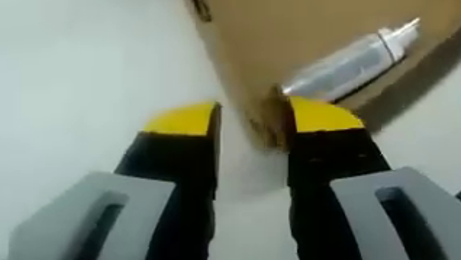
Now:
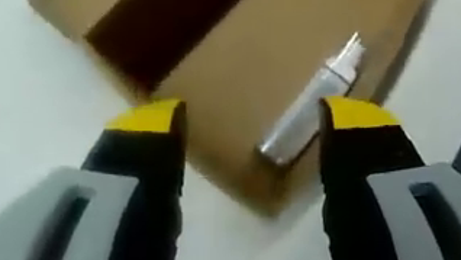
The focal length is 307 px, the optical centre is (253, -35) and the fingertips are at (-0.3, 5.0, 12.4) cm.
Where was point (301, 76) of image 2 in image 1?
[349, 38]
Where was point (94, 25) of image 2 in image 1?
out of view
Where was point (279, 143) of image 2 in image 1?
[304, 89]
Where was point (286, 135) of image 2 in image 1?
[313, 85]
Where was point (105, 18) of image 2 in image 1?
out of view
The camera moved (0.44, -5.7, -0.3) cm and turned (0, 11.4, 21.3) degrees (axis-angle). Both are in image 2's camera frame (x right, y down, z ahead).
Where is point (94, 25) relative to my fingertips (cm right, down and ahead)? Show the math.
Match in image 1: out of view, so can't triangulate
Depth ≈ 17.0 cm
Right of the camera ≈ -9.8 cm
Down from the camera ≈ 3.7 cm
Offset = (right, down, depth) - fingertips = (-9.8, 3.7, 17.0) - (-0.3, 5.0, 12.4) = (-9.5, -1.3, 4.6) cm
Between the fingers? no
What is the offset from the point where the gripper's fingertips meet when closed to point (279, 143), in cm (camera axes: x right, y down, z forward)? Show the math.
Match in image 1: (304, 89)
Lens distortion: too large to triangulate
Depth ≈ 18.5 cm
Right of the camera ≈ 1.8 cm
Down from the camera ≈ 12.2 cm
Offset = (right, down, depth) - fingertips = (1.8, 12.2, 18.5) - (-0.3, 5.0, 12.4) = (2.1, 7.2, 6.1) cm
Between the fingers? no
